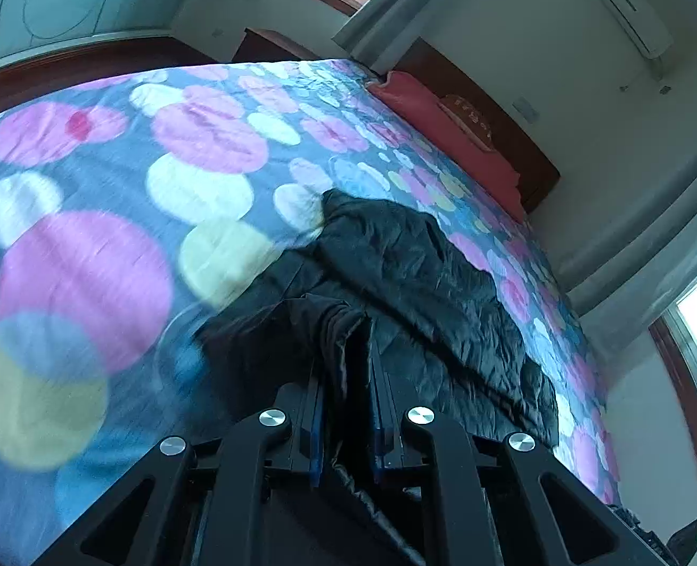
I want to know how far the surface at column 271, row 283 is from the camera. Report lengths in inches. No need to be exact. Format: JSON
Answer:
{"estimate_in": 11}
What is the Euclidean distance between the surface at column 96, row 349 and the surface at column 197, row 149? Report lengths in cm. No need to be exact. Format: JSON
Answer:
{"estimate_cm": 27}
